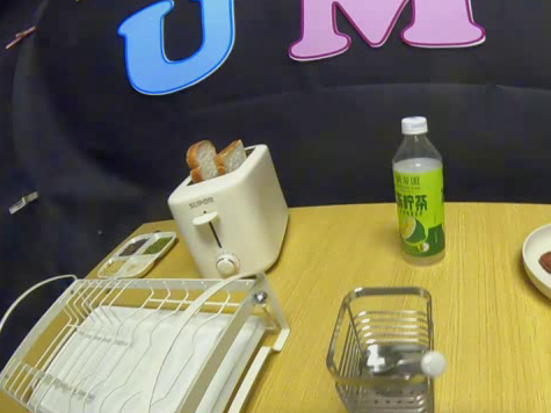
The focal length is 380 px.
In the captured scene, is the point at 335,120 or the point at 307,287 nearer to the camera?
the point at 307,287

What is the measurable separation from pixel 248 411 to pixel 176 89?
740 millimetres

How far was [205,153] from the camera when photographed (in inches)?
23.86

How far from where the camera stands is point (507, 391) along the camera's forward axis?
0.242m

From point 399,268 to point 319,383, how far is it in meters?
0.214

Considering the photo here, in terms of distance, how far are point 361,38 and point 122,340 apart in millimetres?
670

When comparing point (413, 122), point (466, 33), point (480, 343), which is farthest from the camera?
point (466, 33)

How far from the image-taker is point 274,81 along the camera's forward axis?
0.731 m

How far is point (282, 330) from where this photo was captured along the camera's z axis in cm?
42.1

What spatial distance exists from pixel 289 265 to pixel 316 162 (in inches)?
11.92

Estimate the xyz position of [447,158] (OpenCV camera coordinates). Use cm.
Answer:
(31.5, -11.7, 67.6)

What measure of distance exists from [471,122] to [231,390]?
0.629 meters

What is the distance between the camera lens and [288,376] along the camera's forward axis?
35.5 centimetres

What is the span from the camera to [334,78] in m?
0.687

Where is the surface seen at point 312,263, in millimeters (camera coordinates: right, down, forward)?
(53, 94, 539)

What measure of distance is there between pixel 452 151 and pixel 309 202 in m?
0.320

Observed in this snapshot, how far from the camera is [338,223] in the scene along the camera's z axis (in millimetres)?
638

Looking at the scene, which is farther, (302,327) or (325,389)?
(302,327)

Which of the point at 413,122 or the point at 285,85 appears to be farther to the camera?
the point at 285,85

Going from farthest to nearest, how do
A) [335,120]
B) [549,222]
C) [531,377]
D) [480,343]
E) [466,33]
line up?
[335,120] → [466,33] → [549,222] → [480,343] → [531,377]

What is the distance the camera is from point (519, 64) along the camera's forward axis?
21.65 inches

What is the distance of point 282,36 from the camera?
0.682 metres

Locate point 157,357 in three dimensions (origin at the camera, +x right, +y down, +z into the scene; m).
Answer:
(-0.165, 0.194, 0.433)
